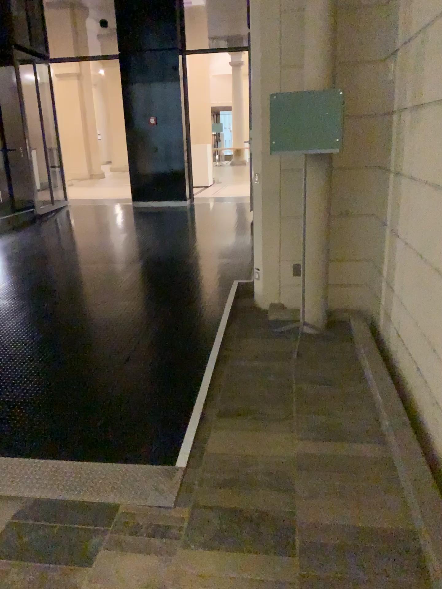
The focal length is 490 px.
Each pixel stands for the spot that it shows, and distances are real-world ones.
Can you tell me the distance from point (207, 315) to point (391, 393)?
1668mm

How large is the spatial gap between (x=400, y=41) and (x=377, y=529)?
2878mm

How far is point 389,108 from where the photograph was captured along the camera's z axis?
3801 millimetres

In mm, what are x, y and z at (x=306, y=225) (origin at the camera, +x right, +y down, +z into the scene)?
(643, -514, 3744)

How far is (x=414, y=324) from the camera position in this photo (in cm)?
288

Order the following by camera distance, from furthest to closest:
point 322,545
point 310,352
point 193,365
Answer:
point 310,352 > point 193,365 > point 322,545

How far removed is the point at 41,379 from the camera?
3193 millimetres

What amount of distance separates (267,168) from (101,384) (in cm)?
228

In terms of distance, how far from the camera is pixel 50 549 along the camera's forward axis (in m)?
1.93

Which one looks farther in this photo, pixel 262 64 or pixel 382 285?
pixel 262 64

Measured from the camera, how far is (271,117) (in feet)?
11.5

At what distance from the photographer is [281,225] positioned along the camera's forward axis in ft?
13.8

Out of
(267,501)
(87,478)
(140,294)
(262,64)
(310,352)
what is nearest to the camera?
(267,501)

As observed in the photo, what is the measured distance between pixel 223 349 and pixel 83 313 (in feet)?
4.36

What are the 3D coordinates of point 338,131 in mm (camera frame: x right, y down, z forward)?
(831, -1154, 3502)

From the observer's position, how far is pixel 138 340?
12.1 ft

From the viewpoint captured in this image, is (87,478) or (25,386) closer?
(87,478)

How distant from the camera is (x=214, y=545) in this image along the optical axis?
192 centimetres

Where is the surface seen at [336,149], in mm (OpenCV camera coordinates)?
(934, -1173, 4016)

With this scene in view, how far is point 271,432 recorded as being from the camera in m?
2.66

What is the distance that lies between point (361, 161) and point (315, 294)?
120cm

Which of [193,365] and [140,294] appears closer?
[193,365]

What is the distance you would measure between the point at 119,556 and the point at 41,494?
55 cm
